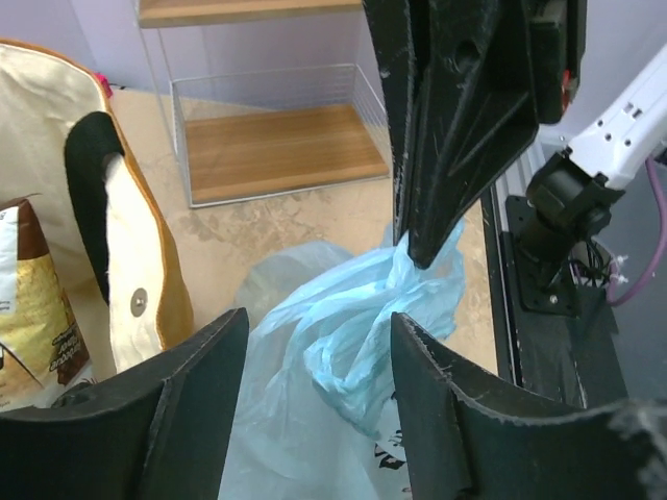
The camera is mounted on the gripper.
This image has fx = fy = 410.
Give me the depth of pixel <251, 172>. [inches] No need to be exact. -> From the lens, pixel <251, 172> is about 24 in away.
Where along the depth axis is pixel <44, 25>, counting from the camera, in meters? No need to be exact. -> Looking through the camera, pixel <44, 25> is about 0.63 m away.
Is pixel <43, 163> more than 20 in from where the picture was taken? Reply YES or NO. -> NO.
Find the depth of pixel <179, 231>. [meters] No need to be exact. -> Pixel <179, 231> has a depth from the camera of 0.53 m.
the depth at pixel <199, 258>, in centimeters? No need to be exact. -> In this image, the depth of pixel <199, 258> is roughly 51 cm.
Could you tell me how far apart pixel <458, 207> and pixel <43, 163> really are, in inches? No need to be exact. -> A straight line from pixel <458, 207> to pixel <43, 163> would be 11 in long.
